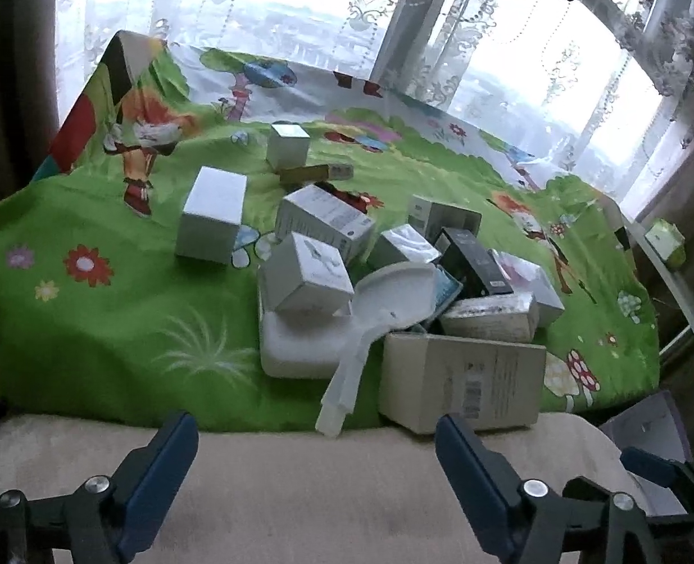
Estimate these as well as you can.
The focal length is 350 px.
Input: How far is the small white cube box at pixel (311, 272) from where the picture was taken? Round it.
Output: 19cm
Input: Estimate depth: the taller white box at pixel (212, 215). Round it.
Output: 21cm
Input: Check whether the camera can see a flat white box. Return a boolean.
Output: true
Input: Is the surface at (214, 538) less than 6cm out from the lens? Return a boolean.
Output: false
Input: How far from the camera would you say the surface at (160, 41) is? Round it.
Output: 35cm
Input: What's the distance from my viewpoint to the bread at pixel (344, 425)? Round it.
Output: I don't see any bread in this image.
